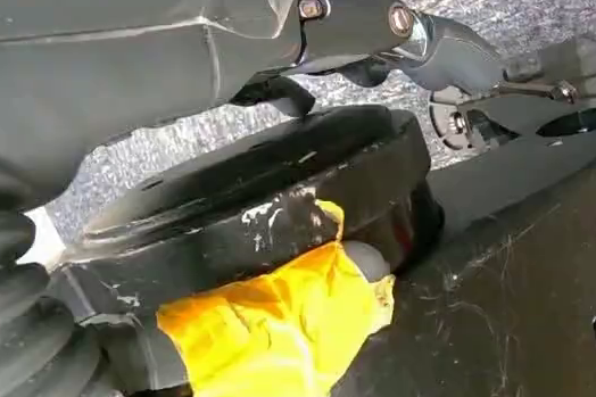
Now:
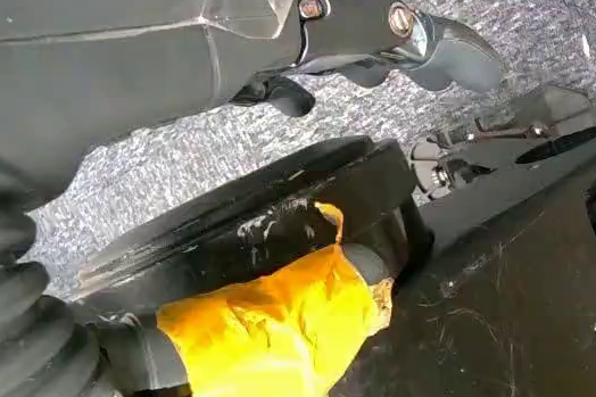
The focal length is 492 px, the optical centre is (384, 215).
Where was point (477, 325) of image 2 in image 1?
[475, 319]
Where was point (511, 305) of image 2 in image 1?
[512, 299]
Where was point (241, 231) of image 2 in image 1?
[246, 217]
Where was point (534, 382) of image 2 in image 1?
[525, 373]
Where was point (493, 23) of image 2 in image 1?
out of view
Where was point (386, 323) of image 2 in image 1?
[387, 321]
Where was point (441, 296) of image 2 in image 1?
[444, 289]
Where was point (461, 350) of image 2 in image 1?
[457, 343]
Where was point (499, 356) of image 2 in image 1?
[494, 348]
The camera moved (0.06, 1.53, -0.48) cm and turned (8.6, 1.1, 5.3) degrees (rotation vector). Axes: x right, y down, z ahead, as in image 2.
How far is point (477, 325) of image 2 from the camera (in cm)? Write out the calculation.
Same point in image 1: (475, 319)
Lens distortion: small
Without the rotation = (475, 319) rotated by (-8.6, -1.1, -5.3) degrees = (482, 390)
Shift in y = 390 − 325 = 65 px
Pixels from centre = 390 − 215 = 175 px
Depth = (focal length × move down − pixels from centre × move ahead) ÷ shift = (492 × 1.53 − 175 × (-0.48)) ÷ 65 = (752.76 − (-84)) ÷ 65 = 836.76 ÷ 65 = 12.9 cm
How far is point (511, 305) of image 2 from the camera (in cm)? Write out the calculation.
Same point in image 1: (512, 299)
Lens distortion: small
Without the rotation = (512, 299) rotated by (-8.6, -1.1, -5.3) degrees = (517, 364)
Shift in y = 364 − 305 = 59 px
Pixels from centre = 364 − 215 = 149 px
Depth = (focal length × move down − pixels from centre × move ahead) ÷ shift = (492 × 1.53 − 149 × (-0.48)) ÷ 59 = (752.76 − (-71.52)) ÷ 59 = 824.28 ÷ 59 = 14.0 cm
